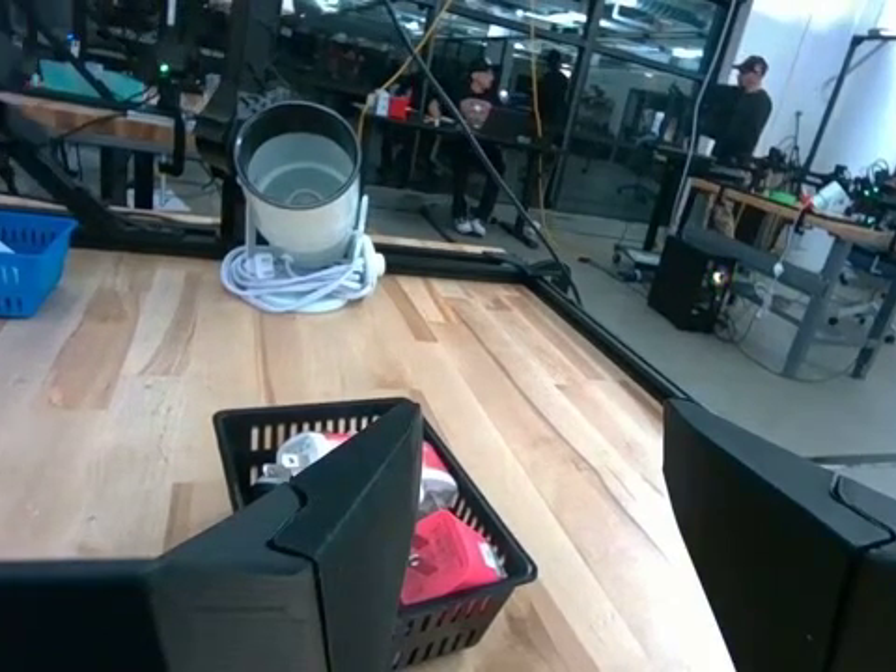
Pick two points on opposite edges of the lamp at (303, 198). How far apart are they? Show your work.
Physical size ≈ 19.9 cm
Opposite edges: (303, 103), (303, 310)
Apparent size = 310 − 103 = 207 px
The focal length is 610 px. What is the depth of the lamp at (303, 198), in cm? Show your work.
Depth = focal length × physical size / apparent size = 610 × 19.9 / 207 = 58.6 cm
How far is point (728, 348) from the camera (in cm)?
321.8
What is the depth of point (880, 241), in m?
2.776
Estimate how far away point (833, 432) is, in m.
2.510
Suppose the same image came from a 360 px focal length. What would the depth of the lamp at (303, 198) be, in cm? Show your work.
Depth = focal length × physical size / apparent size = 360 × 19.9 / 207 = 34.6 cm
